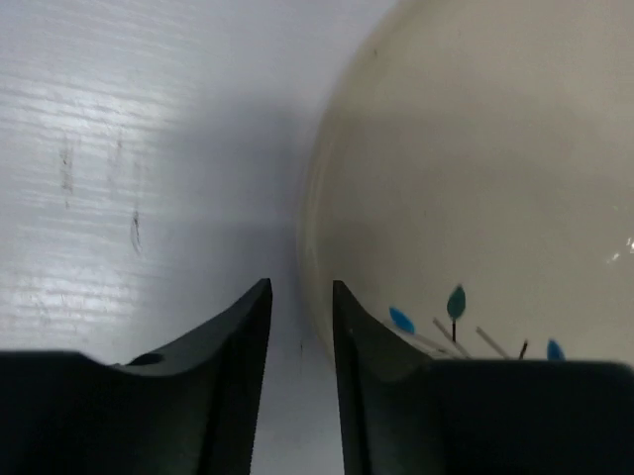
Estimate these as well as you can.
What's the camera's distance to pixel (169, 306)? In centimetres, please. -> 14.9
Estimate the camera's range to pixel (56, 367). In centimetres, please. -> 3.3
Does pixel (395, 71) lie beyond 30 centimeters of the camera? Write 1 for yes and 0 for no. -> 0
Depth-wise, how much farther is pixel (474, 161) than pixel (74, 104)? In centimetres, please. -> 3.6
